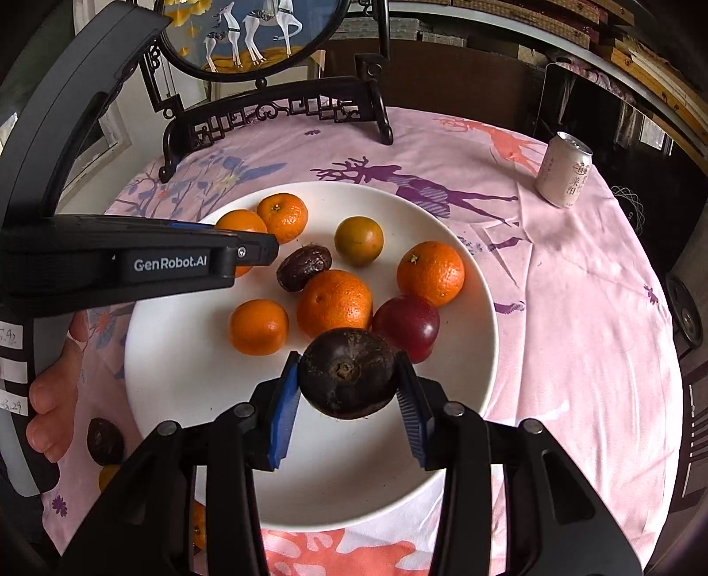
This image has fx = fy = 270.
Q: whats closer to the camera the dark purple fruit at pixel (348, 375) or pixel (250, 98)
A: the dark purple fruit at pixel (348, 375)
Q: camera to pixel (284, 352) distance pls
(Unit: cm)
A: about 17.1 cm
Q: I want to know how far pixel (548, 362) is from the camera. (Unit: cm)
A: about 15.3 cm
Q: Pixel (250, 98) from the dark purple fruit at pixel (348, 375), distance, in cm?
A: about 44.0 cm
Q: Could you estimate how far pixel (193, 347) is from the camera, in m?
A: about 0.173 m
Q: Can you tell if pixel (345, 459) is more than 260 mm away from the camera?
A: no
